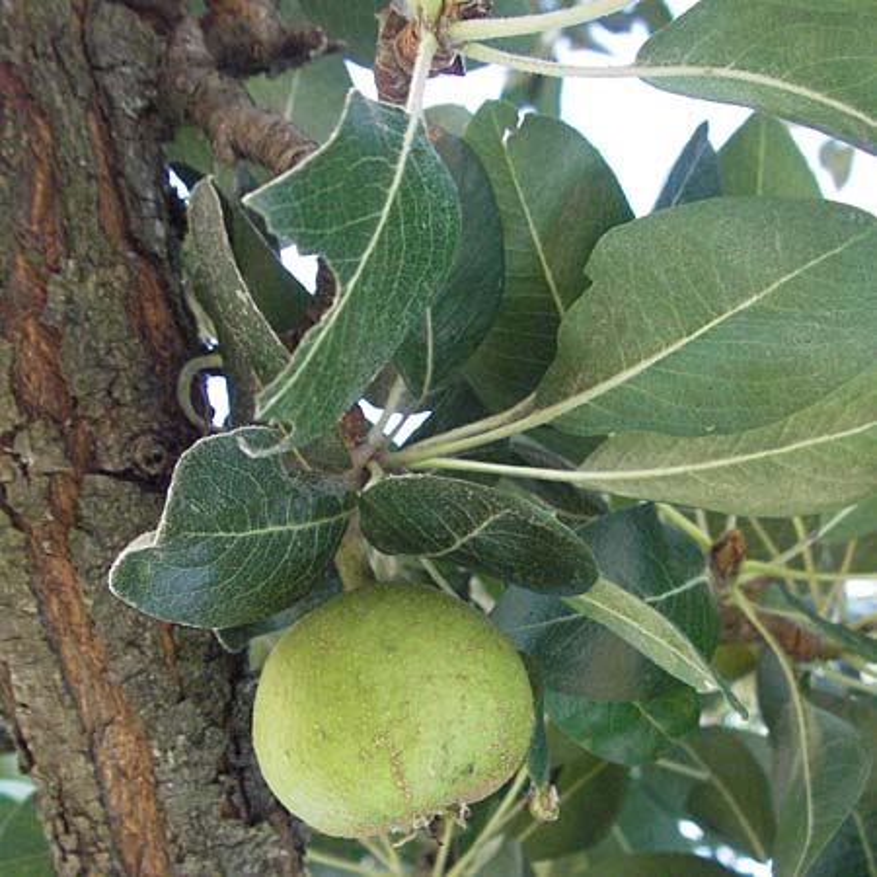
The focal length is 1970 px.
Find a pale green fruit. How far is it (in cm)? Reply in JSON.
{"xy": [388, 710], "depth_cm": 35.1}
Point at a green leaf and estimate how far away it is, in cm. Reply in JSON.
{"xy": [367, 256], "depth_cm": 33.5}
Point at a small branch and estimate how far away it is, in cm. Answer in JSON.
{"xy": [227, 106], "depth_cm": 43.8}
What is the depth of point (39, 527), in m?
0.384
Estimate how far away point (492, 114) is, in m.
0.409
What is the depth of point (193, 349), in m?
0.414
